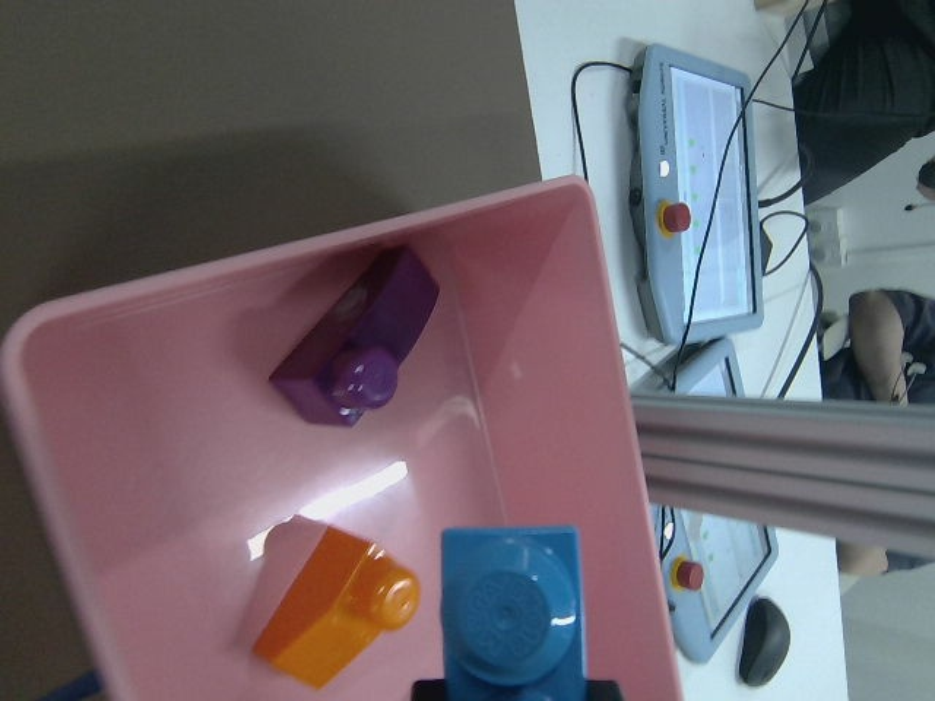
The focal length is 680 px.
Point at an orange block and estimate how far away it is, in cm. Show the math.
Location: (352, 595)
Opposite edges: (293, 585), (375, 637)
Size in the image = √((375 − 293)² + (637 − 585)²) = 97 px
True size ≈ 4.6 cm
Distance = focal length × true size / size in the image = 680 × 4.6 / 97 = 32.2 cm
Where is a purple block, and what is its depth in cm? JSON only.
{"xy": [336, 376], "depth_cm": 28.3}
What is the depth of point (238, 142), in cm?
30.7
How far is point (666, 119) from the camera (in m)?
0.687
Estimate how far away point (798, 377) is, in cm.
98.0
